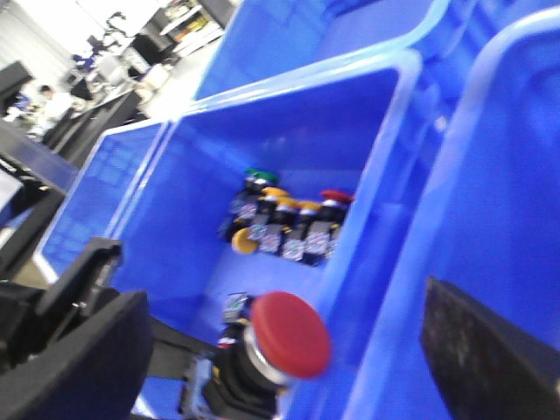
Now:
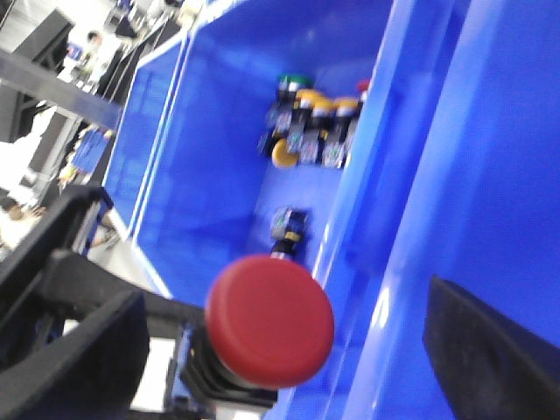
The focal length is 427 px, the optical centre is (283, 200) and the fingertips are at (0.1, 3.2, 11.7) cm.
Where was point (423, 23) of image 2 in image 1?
[395, 164]
